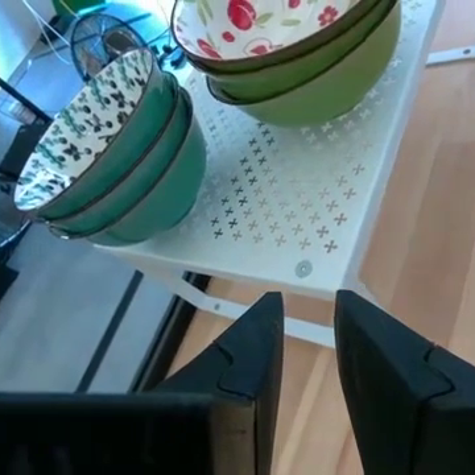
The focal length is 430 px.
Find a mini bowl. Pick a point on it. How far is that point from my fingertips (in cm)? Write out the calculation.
Where the fingertips would meet: at (303, 316), depth ≈ 11.0 cm
Mini bowl: at (129, 126), depth ≈ 21.4 cm
Forward = object depth − fingertip depth = 21.4 − 11.0 = 10.4 cm
Right of the fingertips ≈ -7.7 cm
Down from the fingertips ≈ -7.7 cm
Distance = √(forward² + right² + down²) = √(10.4² + (-7.7)² + (-7.7)²) = 15.1 cm
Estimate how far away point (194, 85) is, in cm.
38.7
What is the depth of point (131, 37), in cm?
257.9
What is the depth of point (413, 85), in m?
0.256
